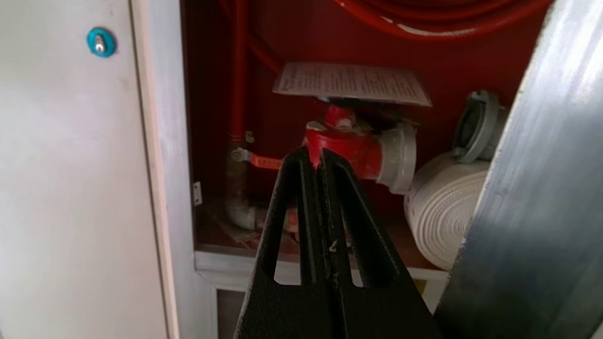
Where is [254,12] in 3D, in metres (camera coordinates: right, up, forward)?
(-0.069, 0.227, 0.603)

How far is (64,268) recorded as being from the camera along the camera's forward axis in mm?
977

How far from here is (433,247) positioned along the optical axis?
0.643 metres

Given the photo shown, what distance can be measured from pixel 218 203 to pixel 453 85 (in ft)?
1.371

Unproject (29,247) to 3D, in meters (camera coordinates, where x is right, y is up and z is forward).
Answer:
(-0.646, -0.184, 0.950)

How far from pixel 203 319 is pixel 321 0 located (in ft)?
1.810

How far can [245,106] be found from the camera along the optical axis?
2.001 feet

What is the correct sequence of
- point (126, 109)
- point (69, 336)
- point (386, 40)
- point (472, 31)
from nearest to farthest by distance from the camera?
point (472, 31) → point (386, 40) → point (126, 109) → point (69, 336)

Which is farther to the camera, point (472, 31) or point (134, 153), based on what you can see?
point (134, 153)

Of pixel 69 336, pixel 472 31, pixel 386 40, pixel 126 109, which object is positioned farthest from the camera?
pixel 69 336

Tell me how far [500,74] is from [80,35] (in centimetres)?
67.8

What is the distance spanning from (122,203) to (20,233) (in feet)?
0.952

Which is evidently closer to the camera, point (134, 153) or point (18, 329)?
point (134, 153)

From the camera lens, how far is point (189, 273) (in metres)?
0.660

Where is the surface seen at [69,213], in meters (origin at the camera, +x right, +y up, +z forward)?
(-0.511, -0.097, 0.889)

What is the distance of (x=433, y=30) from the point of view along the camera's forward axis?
509 millimetres

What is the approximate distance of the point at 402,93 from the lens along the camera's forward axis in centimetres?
53.6

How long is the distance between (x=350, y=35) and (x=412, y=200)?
265 millimetres

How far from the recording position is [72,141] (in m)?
0.796

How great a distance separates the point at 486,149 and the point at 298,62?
0.292m

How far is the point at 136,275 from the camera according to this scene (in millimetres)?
972

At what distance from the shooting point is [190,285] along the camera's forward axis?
0.674 m
